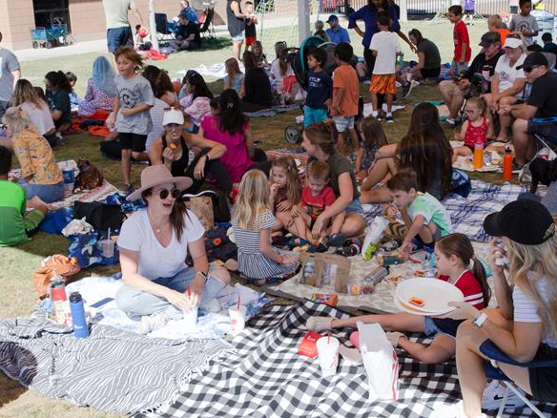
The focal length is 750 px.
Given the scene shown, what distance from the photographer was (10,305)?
5919 millimetres

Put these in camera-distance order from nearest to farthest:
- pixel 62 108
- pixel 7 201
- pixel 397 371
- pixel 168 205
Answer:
1. pixel 397 371
2. pixel 168 205
3. pixel 7 201
4. pixel 62 108

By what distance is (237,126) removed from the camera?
760 cm

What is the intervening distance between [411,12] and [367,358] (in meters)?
26.8

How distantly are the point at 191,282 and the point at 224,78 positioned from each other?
10135 mm

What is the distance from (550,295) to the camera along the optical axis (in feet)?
11.3

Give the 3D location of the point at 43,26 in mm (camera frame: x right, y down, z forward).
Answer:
(-6792, -5318, 22394)

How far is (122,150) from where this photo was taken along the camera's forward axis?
27.9 feet

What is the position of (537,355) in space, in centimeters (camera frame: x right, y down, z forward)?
(126, 72, 357)

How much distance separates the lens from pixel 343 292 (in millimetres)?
5672

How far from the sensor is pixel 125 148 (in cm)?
847

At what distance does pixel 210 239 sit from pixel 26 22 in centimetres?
1716

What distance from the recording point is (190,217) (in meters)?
5.37

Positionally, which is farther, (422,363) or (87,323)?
(87,323)

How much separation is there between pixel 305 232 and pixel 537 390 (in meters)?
3.22

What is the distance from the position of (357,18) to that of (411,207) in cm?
782

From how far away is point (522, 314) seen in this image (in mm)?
3488

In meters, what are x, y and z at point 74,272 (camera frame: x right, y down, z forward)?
(-1.65, 0.51, 6.30)

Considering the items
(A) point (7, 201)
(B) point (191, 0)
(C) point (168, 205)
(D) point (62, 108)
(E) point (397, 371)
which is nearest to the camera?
(E) point (397, 371)

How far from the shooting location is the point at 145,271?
5.37 m

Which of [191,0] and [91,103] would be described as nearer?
[91,103]

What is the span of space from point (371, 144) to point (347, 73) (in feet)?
5.94
